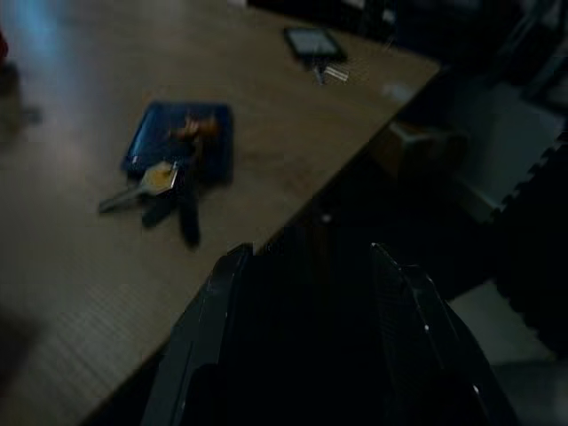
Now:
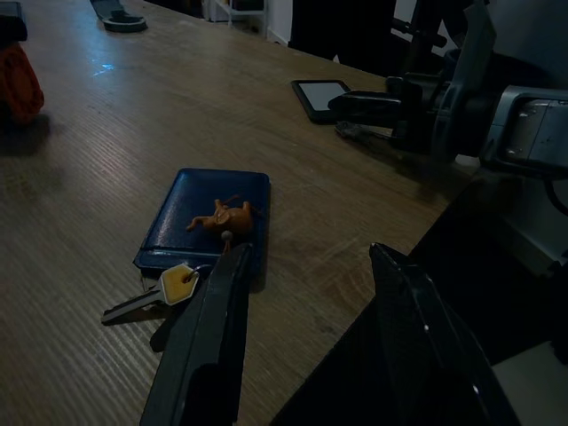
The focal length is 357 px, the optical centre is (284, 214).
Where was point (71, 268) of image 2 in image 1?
[63, 177]
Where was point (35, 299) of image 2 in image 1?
[36, 199]
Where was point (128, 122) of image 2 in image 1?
[94, 67]
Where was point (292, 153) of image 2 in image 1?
[250, 89]
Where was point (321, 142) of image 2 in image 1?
[276, 80]
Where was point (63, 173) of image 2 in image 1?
[40, 109]
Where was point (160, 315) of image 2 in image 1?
[147, 205]
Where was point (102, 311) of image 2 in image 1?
[97, 204]
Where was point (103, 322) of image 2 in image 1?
[99, 211]
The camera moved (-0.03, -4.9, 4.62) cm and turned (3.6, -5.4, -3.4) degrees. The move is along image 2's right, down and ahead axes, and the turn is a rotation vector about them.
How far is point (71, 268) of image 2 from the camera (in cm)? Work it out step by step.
In image 1: (63, 177)
Lens distortion: small
With the camera's turn undone = (63, 177) rotated by (-3.6, 5.4, 3.4) degrees = (110, 190)
Parallax in y = 190 - 268 = -78 px
Pixels from centre = 190 - 214 = -24 px
Depth = (focal length * move down - pixels from centre * move ahead) / parallax = (357 * (-4.9) - (-24) * 4.62) / (-78) = (-1749.3 - (-110.88)) / (-78) = -1638.42 / (-78) = 21.0 cm
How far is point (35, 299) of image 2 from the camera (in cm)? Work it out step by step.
In image 1: (36, 199)
Lens distortion: small
With the camera's turn undone = (36, 199) rotated by (-3.6, 5.4, 3.4) degrees = (84, 209)
Parallax in y = 209 - 299 = -90 px
Pixels from centre = 209 - 214 = -5 px
Depth = (focal length * move down - pixels from centre * move ahead) / parallax = (357 * (-4.9) - (-5) * 4.62) / (-90) = (-1749.3 - (-23.1)) / (-90) = -1726.2 / (-90) = 19.2 cm
